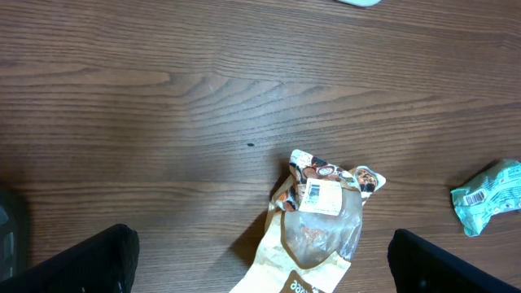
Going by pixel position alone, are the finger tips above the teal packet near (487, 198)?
No
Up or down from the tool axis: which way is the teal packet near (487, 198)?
Down
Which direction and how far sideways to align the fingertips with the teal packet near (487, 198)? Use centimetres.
Right by 32.4 cm
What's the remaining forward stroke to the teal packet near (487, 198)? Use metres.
Approximately 0.235 m
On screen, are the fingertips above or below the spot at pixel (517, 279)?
Above
